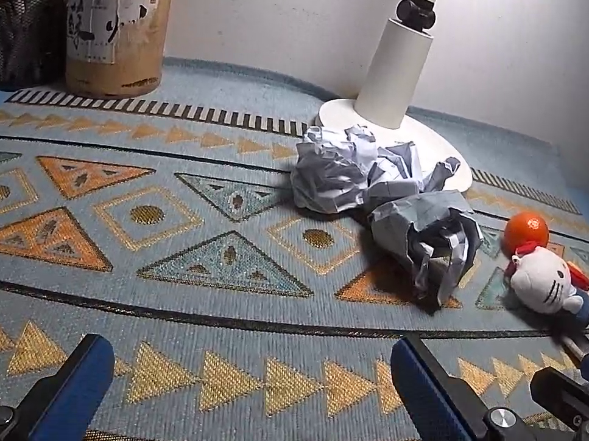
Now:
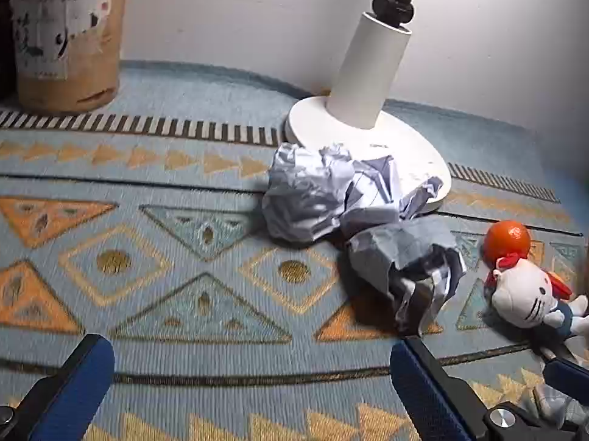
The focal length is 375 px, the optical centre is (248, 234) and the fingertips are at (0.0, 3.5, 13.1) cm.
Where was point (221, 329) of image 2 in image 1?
[244, 279]
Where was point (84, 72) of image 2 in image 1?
[131, 58]
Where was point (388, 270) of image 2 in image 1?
[407, 231]
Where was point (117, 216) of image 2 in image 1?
[153, 179]
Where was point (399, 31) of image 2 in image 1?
[422, 35]
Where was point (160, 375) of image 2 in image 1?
[181, 312]
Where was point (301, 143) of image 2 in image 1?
[327, 127]
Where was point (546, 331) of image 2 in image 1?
[565, 319]
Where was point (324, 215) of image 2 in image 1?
[348, 187]
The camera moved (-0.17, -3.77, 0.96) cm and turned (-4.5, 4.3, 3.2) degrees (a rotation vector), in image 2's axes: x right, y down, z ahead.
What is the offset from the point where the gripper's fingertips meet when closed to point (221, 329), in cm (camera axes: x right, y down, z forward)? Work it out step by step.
Same point in image 1: (244, 279)
Lens distortion: small
With the camera's turn undone = (244, 279) rotated by (4.5, -4.3, -3.2) degrees = (218, 250)
Disparity in y = 250 - 329 = -79 px
Pixels from centre = 250 - 234 = 16 px
Depth = (focal length × move down - pixels from centre × move ahead) / disparity = (375 × (-3.77) - 16 × 0.96) / (-79) = (-1413.75 - 15.36) / (-79) = -1429.11 / (-79) = 18.1 cm
Right of the camera ≈ -1.4 cm
Down from the camera ≈ 4.7 cm
From the fingertips = (right, down, depth) - fingertips = (-1.4, 4.7, 18.1) - (0.0, 3.5, 13.1) = (-1.4, 1.2, 5.0) cm
Is that point where the fingertips would close? no
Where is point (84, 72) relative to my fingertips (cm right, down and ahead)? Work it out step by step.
Same point in image 1: (131, 58)
Lens distortion: large, but it has little effect on this depth
With the camera's turn undone = (131, 58) rotated by (4.5, -4.3, -3.2) degrees = (82, 23)
Disparity in y = 23 - 72 = -49 px
Pixels from centre = 23 - 234 = -211 px
Depth = (focal length × move down - pixels from centre × move ahead) / disparity = (375 × (-3.77) - (-211) × 0.96) / (-49) = (-1413.75 - (-202.56)) / (-49) = -1211.19 / (-49) = 24.7 cm
Right of the camera ≈ -12.5 cm
Down from the camera ≈ -12.5 cm
From the fingertips = (right, down, depth) - fingertips = (-12.5, -12.5, 24.7) - (0.0, 3.5, 13.1) = (-12.5, -16.0, 11.6) cm
Is that point where the fingertips would close? no
